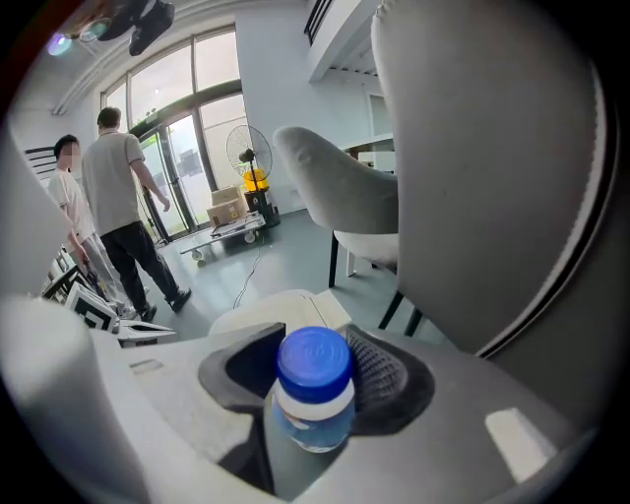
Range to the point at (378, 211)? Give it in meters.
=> 0.28
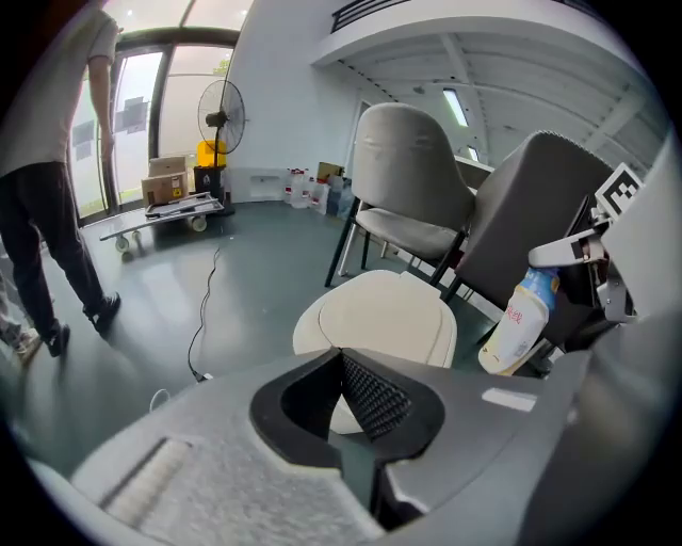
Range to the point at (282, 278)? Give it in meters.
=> 0.89
